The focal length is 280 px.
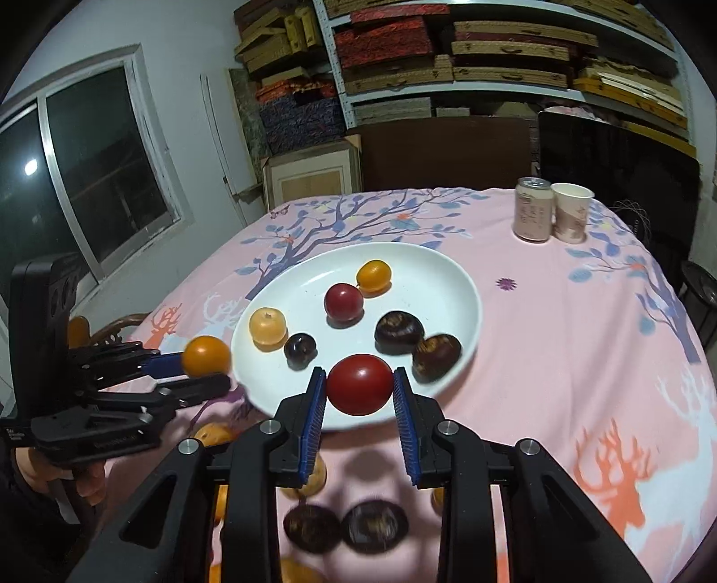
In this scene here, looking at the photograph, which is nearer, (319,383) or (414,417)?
(414,417)

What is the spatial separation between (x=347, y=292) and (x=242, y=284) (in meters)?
0.235

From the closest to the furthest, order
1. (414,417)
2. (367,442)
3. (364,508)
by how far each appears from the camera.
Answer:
(414,417) → (364,508) → (367,442)

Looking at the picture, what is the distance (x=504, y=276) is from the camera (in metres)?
0.312

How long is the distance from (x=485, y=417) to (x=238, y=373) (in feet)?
0.710

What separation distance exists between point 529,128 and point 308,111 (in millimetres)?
1159

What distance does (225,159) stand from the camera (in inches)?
50.28

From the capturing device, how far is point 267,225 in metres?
0.618

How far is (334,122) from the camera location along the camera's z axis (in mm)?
1264

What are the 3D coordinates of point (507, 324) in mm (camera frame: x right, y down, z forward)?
(150, 19, 254)

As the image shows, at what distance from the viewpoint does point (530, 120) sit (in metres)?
0.818

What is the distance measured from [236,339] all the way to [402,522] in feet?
0.767

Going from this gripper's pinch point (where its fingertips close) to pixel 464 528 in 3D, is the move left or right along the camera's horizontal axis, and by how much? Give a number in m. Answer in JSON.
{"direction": "right", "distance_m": 0.022}

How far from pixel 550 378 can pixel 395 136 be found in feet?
4.188

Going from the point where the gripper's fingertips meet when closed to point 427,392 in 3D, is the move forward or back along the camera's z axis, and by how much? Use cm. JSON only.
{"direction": "forward", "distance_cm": 5.1}

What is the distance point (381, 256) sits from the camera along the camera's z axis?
0.355 meters

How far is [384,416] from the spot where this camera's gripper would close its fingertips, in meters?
0.060

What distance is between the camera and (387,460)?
18.1cm

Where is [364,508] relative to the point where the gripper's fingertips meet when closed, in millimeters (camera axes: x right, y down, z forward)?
(1, 87, 7)

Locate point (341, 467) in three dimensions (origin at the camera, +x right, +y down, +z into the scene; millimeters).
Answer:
(-14, 122, 183)

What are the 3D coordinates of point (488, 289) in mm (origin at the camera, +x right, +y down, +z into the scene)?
(151, -19, 302)

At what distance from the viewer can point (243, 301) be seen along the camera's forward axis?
1.280 ft

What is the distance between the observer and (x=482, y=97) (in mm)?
917

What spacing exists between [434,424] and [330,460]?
14.1cm

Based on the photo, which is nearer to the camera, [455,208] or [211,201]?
[455,208]

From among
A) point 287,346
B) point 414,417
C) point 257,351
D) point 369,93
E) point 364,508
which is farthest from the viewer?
point 369,93

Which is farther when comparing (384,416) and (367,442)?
(367,442)
